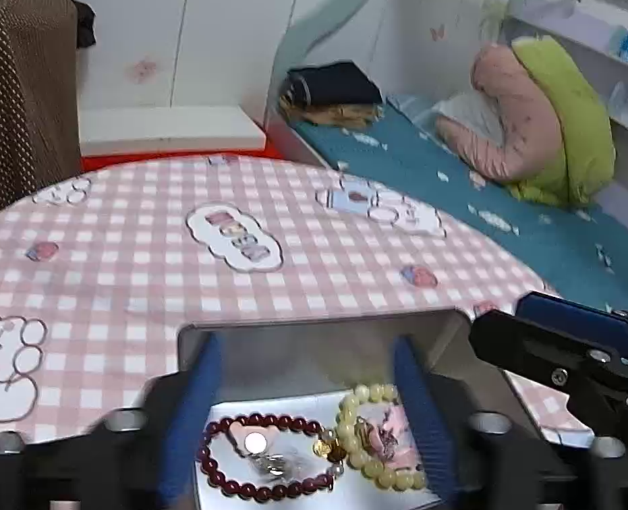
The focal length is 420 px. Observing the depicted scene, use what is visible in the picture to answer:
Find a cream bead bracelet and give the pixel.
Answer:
[378,471]

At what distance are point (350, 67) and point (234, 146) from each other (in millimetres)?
536

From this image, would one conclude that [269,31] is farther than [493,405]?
Yes

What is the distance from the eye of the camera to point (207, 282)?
11.06 inches

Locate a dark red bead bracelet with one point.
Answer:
(236,488)

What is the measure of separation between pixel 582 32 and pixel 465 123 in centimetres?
78.4

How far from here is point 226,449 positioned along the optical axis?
187 mm

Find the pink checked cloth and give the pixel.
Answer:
(118, 288)

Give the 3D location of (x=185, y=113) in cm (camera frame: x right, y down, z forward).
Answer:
(-44.8, -49.2, 134.3)

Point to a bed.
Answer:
(541, 221)

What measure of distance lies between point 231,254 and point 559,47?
1.577 metres

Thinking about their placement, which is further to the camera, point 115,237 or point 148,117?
point 148,117

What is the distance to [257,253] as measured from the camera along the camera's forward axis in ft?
1.043

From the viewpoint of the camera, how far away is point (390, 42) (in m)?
1.556

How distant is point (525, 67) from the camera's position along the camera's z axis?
1245mm

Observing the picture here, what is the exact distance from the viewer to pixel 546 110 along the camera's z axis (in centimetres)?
119.0

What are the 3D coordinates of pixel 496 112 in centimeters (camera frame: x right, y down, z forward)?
(67.2, -51.5, 134.9)

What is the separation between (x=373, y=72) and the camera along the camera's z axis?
5.314ft

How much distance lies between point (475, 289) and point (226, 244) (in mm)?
212

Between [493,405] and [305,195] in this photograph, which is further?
[305,195]

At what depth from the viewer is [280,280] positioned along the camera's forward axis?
300 millimetres
